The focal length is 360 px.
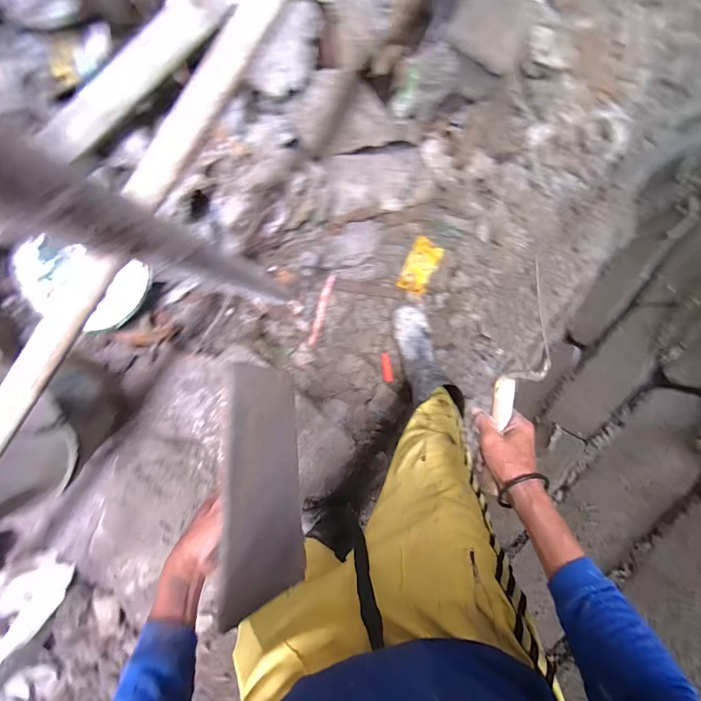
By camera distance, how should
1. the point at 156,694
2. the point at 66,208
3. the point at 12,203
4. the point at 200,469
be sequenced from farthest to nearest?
the point at 200,469, the point at 156,694, the point at 66,208, the point at 12,203

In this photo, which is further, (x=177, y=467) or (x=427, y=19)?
(x=427, y=19)

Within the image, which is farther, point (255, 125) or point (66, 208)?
point (255, 125)

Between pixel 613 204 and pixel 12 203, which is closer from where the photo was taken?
pixel 12 203

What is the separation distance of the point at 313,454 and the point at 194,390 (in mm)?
379

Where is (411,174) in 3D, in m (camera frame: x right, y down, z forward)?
(0.183, -0.528, 1.076)

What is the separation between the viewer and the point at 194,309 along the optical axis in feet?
3.282

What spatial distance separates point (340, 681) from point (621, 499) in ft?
2.118

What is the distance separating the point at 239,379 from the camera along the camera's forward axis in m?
0.484

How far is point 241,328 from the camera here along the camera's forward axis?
41.59 inches

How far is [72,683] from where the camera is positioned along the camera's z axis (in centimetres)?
113.0

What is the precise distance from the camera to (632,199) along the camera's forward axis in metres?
1.241

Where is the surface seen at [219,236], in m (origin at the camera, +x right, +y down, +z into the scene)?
(-0.344, -0.300, 0.941)

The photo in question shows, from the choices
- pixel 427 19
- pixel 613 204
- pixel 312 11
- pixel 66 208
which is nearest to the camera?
pixel 66 208

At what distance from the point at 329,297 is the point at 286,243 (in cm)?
20.3

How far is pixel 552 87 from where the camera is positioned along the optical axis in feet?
3.757

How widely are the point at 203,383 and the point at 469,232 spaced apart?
948mm

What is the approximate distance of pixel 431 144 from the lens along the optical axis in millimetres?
1072

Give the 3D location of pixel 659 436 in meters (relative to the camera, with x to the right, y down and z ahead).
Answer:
(0.594, 0.166, 0.690)

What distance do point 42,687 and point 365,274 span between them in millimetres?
1632

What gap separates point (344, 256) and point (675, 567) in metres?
0.949

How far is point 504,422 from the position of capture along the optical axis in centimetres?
51.5

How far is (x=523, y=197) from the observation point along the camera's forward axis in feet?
3.770
